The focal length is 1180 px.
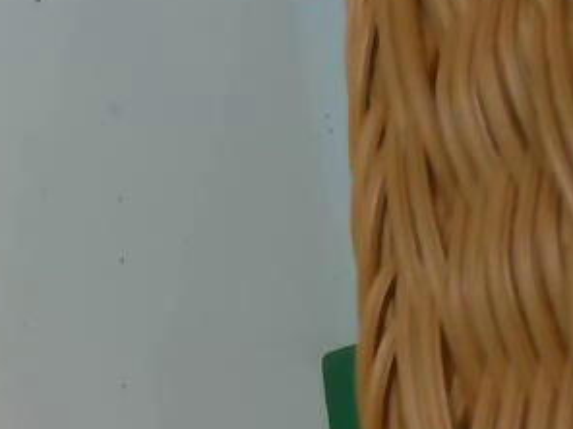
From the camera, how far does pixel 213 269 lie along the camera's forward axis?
0.353 meters

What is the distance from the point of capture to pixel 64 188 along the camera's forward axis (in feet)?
1.088

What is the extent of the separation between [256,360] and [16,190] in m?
0.087

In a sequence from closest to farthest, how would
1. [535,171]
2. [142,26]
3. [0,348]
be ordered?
[535,171]
[0,348]
[142,26]

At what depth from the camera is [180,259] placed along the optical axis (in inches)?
13.66

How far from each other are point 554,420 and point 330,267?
0.865ft

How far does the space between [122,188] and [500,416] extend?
0.759 ft

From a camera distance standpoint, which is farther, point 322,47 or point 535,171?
point 322,47

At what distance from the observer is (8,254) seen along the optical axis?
12.36 inches

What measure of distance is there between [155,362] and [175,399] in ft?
0.038

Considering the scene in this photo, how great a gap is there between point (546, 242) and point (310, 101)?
11.07 inches

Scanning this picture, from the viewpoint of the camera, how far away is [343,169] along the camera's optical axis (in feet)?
1.306

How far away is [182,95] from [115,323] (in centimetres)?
8.1

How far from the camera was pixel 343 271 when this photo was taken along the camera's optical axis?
383 millimetres

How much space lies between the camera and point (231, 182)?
14.50 inches

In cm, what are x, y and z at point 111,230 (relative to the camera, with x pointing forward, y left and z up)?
(33.6, 5.0, -0.5)

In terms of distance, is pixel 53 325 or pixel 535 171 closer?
pixel 535 171

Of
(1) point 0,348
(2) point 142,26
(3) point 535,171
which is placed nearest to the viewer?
(3) point 535,171

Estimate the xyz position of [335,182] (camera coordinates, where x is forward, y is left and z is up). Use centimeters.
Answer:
(39.4, -1.6, 1.0)

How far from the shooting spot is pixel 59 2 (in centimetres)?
35.2

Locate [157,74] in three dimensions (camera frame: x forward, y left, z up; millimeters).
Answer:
(365, 40, 43)

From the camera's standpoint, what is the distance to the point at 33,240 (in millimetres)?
320
